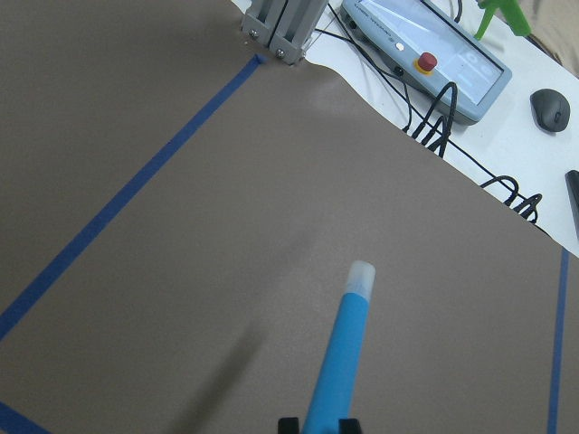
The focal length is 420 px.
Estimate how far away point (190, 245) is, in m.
0.310
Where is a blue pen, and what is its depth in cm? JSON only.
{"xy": [335, 386], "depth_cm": 16.7}
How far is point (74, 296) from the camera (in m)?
0.264
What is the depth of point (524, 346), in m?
0.390
